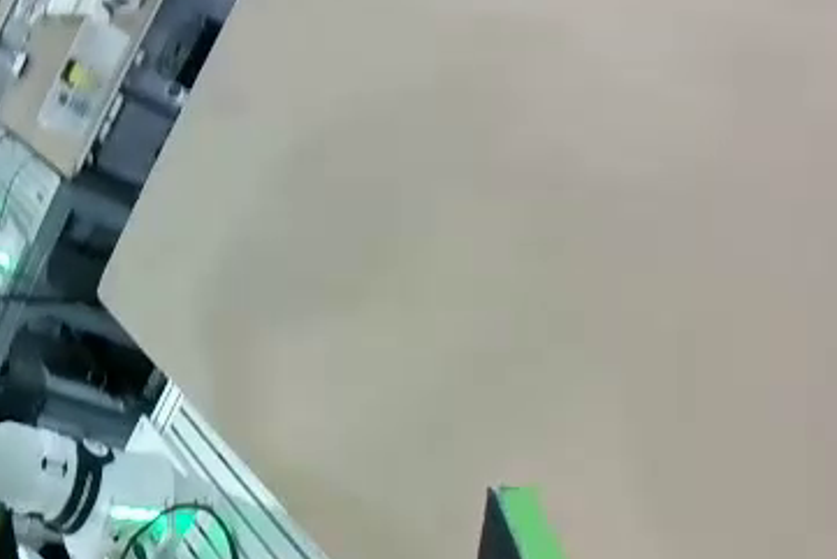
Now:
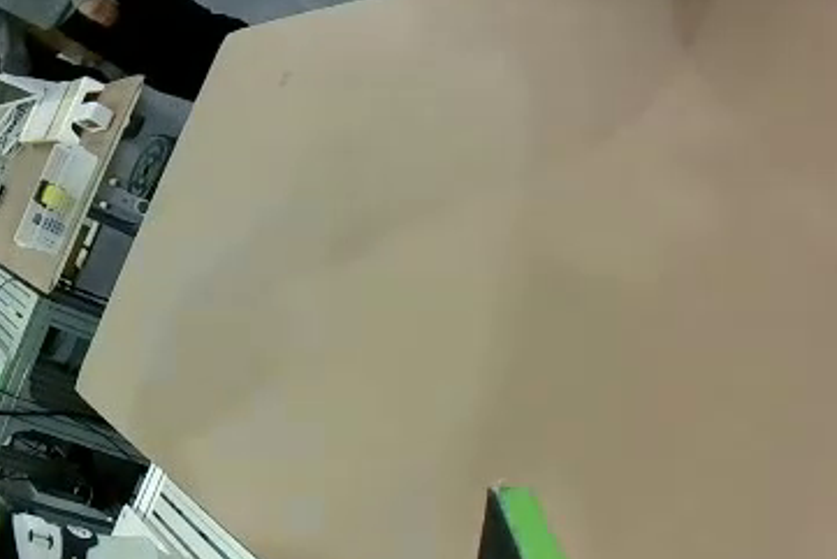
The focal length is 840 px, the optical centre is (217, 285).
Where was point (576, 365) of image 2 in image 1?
[649, 365]
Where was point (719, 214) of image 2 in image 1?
[823, 227]
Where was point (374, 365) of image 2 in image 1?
[424, 322]
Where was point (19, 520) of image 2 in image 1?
[33, 445]
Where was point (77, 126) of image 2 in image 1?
[108, 2]
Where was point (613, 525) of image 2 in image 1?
[670, 549]
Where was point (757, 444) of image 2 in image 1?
[833, 492]
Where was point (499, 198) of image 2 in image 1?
[578, 159]
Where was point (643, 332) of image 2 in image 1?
[726, 343]
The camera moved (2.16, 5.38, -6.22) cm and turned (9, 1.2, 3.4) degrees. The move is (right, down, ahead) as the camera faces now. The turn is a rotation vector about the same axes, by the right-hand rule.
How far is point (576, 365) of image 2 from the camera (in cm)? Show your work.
Match in image 1: (649, 365)
Lens distortion: too large to triangulate
Depth by eye ~ 52.6 cm
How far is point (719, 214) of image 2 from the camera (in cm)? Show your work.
Match in image 1: (823, 227)
Lens distortion: too large to triangulate
Depth by eye ~ 46.6 cm
